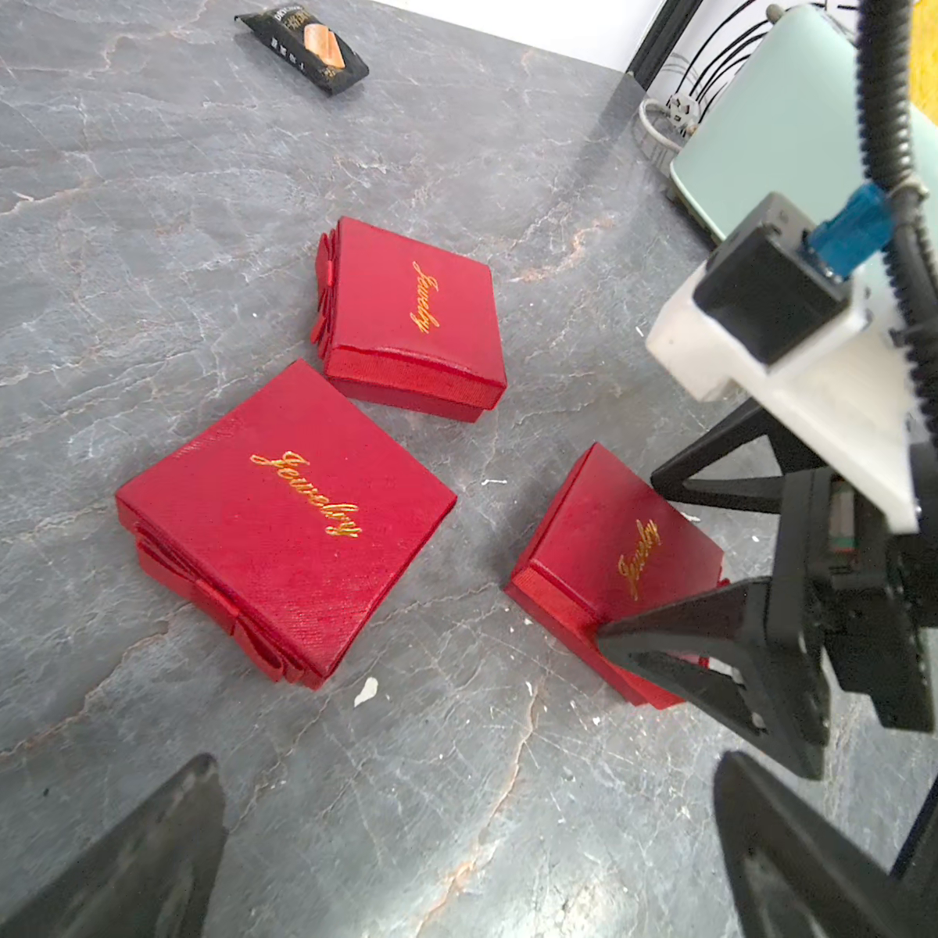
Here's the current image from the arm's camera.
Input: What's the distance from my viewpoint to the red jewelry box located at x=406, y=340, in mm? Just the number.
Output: 242
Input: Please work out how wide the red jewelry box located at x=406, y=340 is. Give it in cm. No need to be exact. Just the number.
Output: 9
